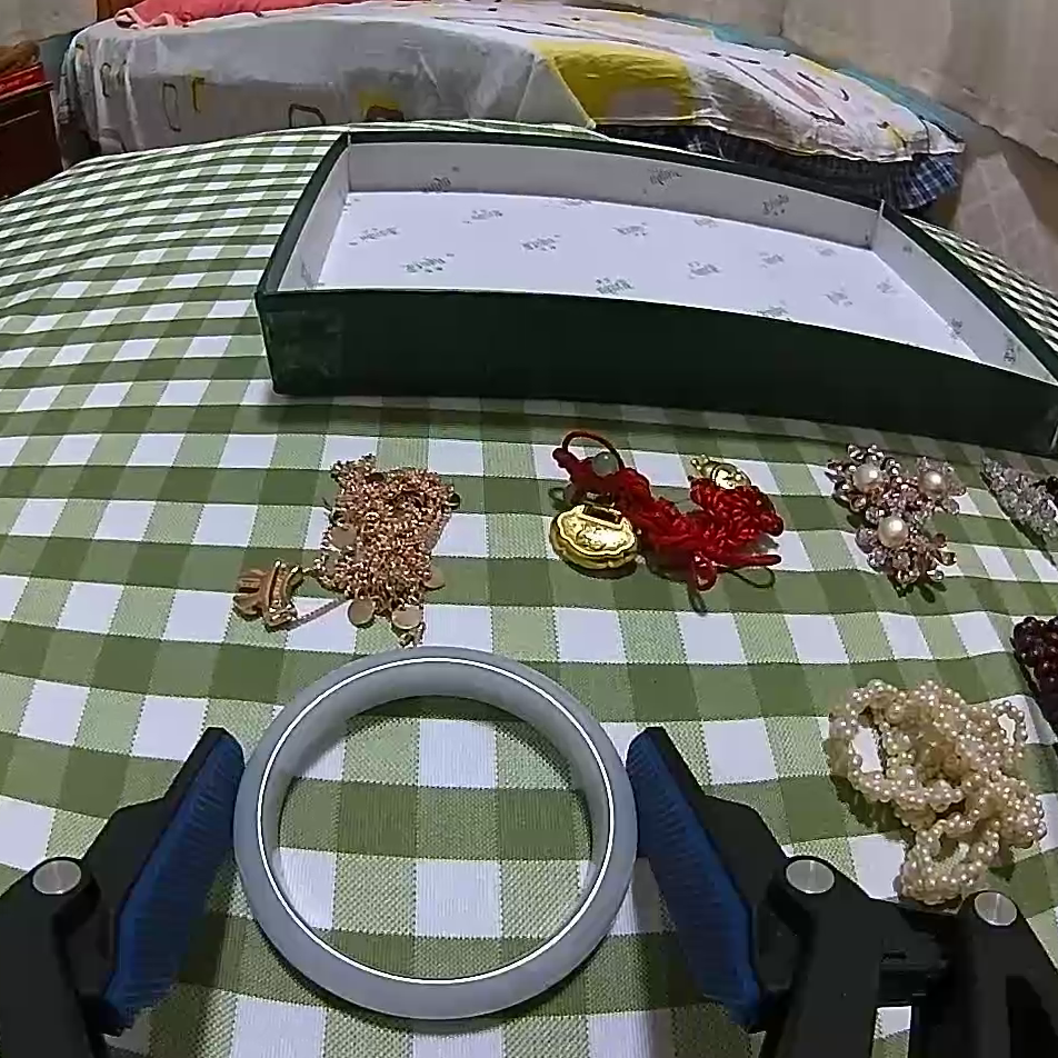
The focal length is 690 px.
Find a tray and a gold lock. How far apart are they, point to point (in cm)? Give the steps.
Tray: pixel (433, 265), depth ≈ 26.3 cm
Gold lock: pixel (588, 536), depth ≈ 15.8 cm
Gap across the image ≈ 12.3 cm
Depth gap = 26.3 - 15.8 = 10.5 cm
Straight-line distance = √(gap across the image² + depth gap²) = √(12.3² + 10.5²) = 16.2 cm
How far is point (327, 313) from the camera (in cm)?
17.7
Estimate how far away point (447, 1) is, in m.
1.749
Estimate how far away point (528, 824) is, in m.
0.118
